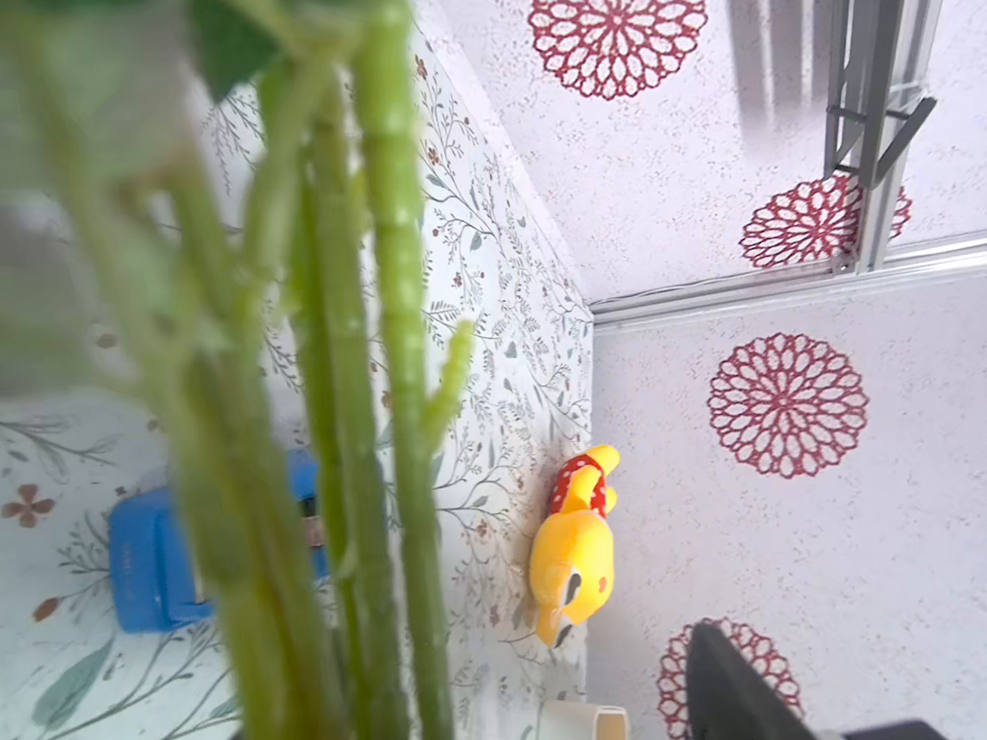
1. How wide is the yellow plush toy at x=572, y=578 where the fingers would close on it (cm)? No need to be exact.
It's about 8 centimetres across.
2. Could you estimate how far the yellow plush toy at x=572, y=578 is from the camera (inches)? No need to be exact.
Roughly 19 inches from the viewpoint.
